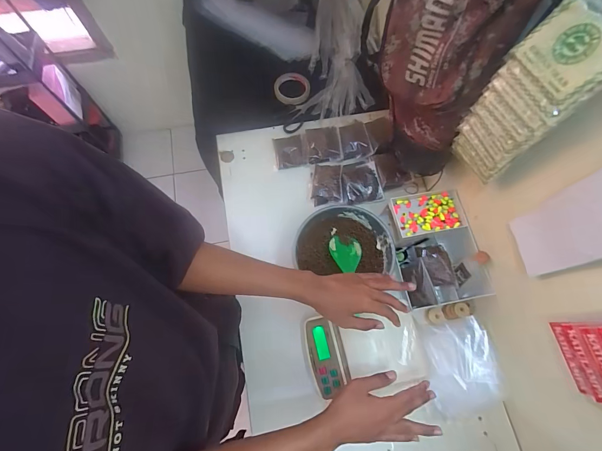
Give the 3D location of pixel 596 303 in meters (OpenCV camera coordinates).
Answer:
(0.390, 0.102, 0.404)

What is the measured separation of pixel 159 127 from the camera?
1.472 meters

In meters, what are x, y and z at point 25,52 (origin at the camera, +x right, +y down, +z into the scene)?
(-0.880, -0.552, 0.978)

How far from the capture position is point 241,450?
0.379 m

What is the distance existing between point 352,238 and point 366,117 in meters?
0.373

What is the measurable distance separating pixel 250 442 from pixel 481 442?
474 mm

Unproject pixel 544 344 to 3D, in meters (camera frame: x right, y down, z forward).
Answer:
(0.391, 0.191, 0.493)

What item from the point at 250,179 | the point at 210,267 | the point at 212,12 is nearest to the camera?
the point at 210,267

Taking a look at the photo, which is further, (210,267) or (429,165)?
(429,165)

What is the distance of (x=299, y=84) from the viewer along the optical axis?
84.7cm

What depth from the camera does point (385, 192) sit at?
0.769m

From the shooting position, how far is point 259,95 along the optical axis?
94.2 cm

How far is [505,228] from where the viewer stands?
1.731 feet

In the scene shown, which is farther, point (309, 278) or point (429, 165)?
point (429, 165)

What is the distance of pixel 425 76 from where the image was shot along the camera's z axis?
0.464 meters

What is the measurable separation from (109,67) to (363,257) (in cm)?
124.6

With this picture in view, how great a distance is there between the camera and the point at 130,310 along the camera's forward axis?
27.0 centimetres

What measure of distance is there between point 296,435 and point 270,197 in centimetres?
49.9

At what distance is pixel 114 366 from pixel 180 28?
123.1 centimetres

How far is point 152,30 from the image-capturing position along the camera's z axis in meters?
1.121

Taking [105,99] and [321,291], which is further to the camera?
[105,99]

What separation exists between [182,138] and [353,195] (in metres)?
1.099

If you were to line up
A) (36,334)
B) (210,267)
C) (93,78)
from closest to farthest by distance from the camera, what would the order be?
1. (36,334)
2. (210,267)
3. (93,78)
